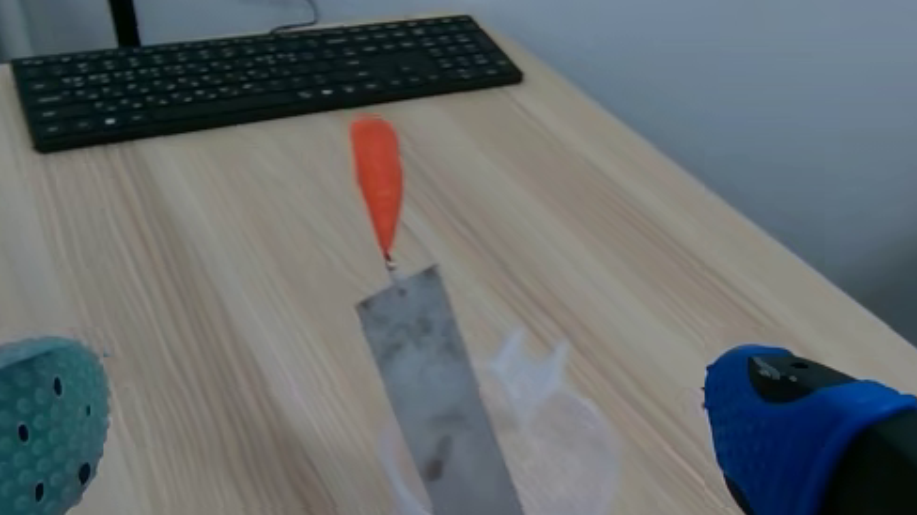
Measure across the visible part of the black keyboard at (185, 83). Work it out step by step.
Real size ≈ 41.4 cm
Opposite edges: (20, 108), (491, 38)
Size in pixels = √((491 − 20)² + (108 − 38)²) = 476 px
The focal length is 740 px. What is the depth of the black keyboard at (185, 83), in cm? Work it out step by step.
Depth = focal length × real size / size in pixels = 740 × 41.4 / 476 = 64.4 cm
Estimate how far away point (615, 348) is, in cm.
46.2
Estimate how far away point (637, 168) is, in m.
0.615
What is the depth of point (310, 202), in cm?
52.4
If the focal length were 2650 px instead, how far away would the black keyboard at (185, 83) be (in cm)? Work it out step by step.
Depth = focal length × real size / size in pixels = 2650 × 41.4 / 476 = 230.5 cm
